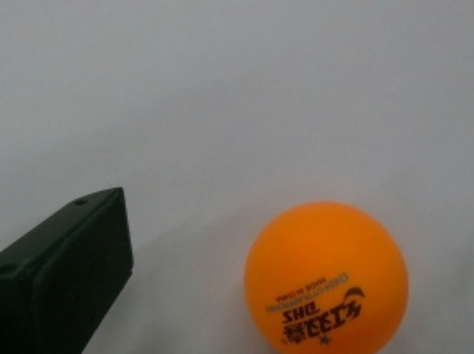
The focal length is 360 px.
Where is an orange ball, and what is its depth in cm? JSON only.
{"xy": [326, 266], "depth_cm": 7.3}
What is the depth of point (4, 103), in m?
0.130
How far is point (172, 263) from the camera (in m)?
0.108
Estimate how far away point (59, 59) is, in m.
0.143
